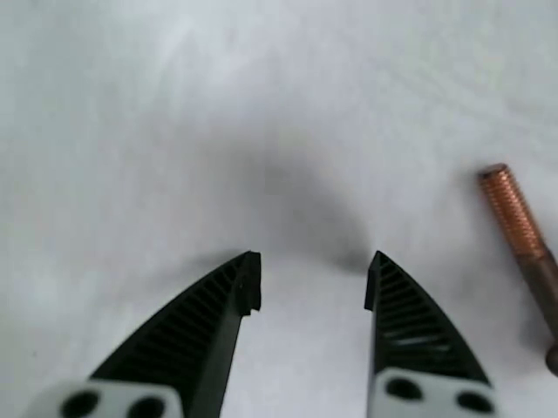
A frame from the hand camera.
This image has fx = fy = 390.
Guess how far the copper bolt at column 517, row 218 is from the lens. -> Roughly 12 centimeters from the viewpoint.
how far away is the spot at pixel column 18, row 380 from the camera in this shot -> Approximately 13 centimeters.
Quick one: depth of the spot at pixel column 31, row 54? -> Approximately 12 centimeters.
